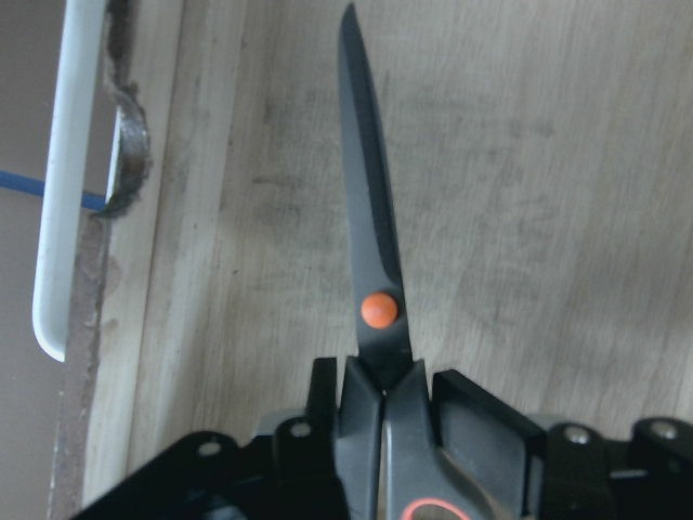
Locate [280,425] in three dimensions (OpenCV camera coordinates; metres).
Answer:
(-0.015, 0.036, 0.108)

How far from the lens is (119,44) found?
0.506ft

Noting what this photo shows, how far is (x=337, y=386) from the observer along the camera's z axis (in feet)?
0.438

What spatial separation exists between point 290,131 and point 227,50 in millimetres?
40

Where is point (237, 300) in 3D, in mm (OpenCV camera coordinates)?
(-49, 18, 218)

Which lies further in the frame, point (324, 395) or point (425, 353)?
point (425, 353)

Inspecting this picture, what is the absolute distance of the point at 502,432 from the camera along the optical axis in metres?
0.113

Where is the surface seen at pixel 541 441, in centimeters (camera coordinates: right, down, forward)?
(4.1, 3.9, 10.7)

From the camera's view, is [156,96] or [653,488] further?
[156,96]

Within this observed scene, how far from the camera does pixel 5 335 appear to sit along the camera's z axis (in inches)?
12.50

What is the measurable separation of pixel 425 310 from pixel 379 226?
8.5 cm

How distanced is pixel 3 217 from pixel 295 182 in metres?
0.219

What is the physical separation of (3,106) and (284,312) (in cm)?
24.0

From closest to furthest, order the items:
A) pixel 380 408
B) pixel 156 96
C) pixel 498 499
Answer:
pixel 498 499
pixel 380 408
pixel 156 96

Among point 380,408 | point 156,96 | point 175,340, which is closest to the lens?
point 380,408

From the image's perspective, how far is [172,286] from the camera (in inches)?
7.39

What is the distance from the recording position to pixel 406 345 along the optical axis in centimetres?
13.8

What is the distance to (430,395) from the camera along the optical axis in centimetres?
14.1

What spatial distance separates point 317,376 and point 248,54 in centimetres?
14.4

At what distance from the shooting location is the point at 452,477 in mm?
135

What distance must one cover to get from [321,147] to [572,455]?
0.153 meters

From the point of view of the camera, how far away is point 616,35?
19.9 cm

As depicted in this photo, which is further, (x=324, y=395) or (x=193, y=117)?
(x=193, y=117)
